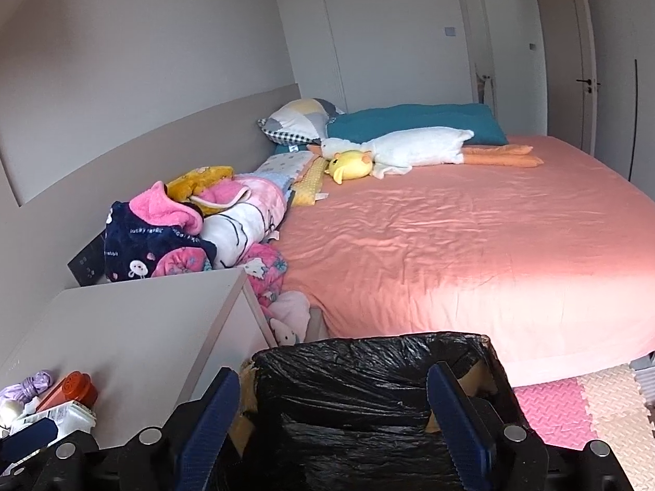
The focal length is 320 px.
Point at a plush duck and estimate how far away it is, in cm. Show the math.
Pixel: (349, 165)
Opposite edges: (326, 172), (372, 158)
Apparent span = sqrt((372 - 326)^2 + (172 - 158)^2) = 48 px
Real span: about 21.7 cm
Distance from the camera = focal length * real span / apparent span = 320 * 21.7 / 48 = 144.7 cm
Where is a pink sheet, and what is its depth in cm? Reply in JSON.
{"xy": [557, 261], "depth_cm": 72.1}
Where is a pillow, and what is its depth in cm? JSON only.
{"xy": [302, 120], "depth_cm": 165.3}
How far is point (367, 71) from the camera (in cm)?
225.7
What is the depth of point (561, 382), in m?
0.907
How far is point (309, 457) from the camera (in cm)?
45.2
